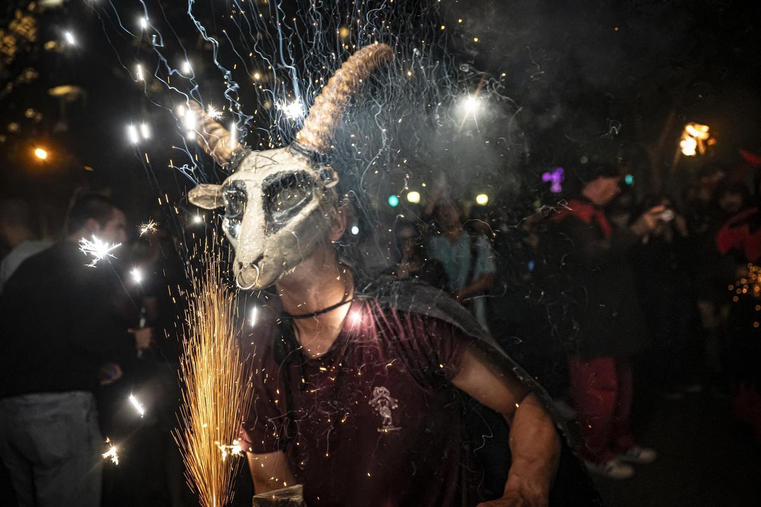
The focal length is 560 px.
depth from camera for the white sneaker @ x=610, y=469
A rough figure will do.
~302cm
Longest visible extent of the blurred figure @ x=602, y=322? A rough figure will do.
~170cm
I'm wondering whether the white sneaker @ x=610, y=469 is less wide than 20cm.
yes
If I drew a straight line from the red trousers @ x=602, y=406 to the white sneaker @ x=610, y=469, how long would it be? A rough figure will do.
~34cm
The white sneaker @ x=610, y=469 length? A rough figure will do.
~27cm
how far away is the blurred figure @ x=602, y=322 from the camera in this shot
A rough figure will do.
~304cm
